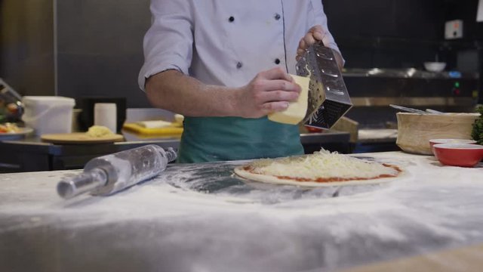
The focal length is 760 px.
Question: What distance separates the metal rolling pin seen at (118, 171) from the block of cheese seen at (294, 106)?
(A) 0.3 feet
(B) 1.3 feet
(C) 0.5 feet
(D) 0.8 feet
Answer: B

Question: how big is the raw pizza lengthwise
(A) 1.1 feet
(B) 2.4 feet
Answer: A

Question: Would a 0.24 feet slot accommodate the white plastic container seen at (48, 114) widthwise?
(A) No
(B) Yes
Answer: A

